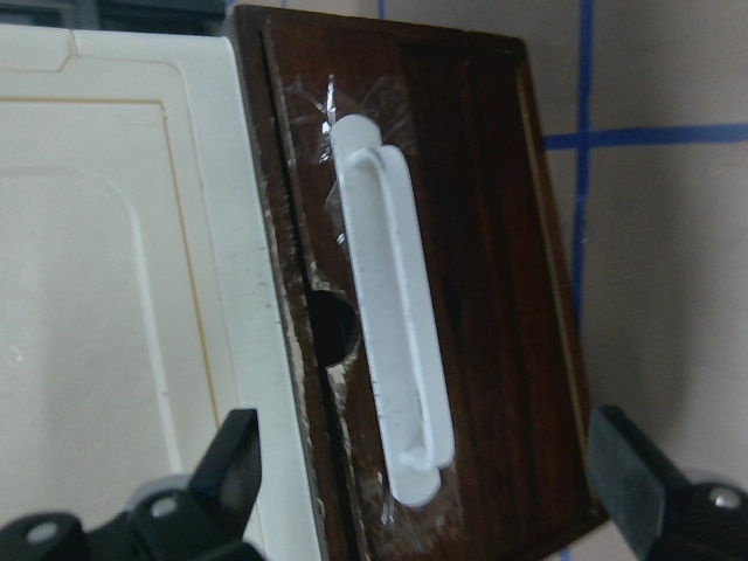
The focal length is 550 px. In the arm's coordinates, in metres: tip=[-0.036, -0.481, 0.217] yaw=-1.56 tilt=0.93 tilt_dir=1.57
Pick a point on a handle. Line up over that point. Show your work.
Handle: at (378, 203)
Spot straight below the gripper: (746, 301)
Error right in the picture: about -0.113 m
Error up in the picture: about 0.052 m
Picture right, in the arm's axes = (cos(yaw), sin(yaw)) = (cos(-1.56), sin(-1.56)) = (0.011, -1.000)
Picture up, in the arm's axes = (-sin(yaw), cos(yaw)) = (1.000, 0.011)
Move = error right * picture right + error up * picture up = -0.113 * (0.011, -1.000) + 0.052 * (1.000, 0.011) = (0.051, 0.114) m
Goal = tip + move = (-0.036, -0.481) + (0.051, 0.114) = (0.015, -0.367) m
Distance to move = sqrt(0.051^2 + 0.114^2) = 0.125 m
Lined up before moving (within 0.02 m)? 0.125 >= 0.02, so no
